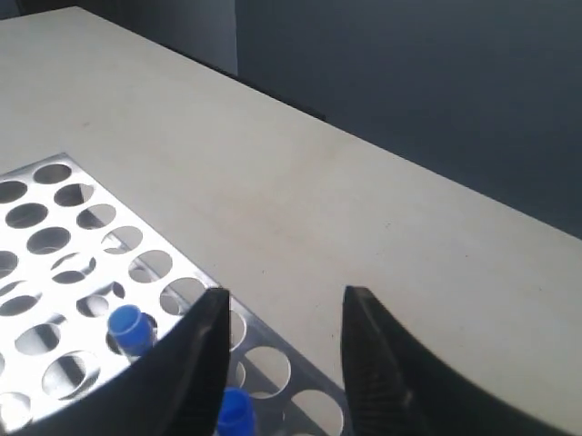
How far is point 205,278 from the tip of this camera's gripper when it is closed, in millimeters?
99

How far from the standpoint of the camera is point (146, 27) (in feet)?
4.394

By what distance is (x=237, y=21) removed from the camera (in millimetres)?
1019

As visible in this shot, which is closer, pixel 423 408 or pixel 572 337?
pixel 423 408

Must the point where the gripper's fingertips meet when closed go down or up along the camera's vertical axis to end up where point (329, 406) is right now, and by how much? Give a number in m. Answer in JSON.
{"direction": "down", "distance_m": 0.047}

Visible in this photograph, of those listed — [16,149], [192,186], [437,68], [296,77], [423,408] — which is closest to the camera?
[423,408]

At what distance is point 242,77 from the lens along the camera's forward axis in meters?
1.097

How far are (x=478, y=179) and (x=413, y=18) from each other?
0.277 m

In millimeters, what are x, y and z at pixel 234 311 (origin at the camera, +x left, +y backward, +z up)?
(24, -198, -49)

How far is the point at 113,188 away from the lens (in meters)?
0.397

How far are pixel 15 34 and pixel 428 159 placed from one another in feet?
2.264

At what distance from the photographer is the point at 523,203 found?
0.698m

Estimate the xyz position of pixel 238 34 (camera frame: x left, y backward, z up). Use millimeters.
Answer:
(117, -1036, 381)

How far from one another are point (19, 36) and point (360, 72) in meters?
0.551

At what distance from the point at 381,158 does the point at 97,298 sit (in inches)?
12.63

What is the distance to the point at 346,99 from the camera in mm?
877

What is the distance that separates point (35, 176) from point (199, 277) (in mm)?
132

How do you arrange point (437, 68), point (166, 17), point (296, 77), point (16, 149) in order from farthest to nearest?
point (166, 17) → point (296, 77) → point (437, 68) → point (16, 149)

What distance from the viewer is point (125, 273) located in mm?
215

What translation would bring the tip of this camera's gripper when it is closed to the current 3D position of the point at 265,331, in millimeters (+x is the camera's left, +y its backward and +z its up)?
(9, -69, -24)

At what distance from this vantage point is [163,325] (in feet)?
0.627

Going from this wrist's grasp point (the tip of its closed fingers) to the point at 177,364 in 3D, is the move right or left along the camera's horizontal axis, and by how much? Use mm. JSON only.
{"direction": "left", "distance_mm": 19}

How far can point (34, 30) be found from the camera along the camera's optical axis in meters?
0.696

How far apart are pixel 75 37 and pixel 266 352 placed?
2.156 feet

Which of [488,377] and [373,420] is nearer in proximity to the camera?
[373,420]

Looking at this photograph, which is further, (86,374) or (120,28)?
(120,28)

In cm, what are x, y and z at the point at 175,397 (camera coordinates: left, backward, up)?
(1.7, -6.8, -3.0)
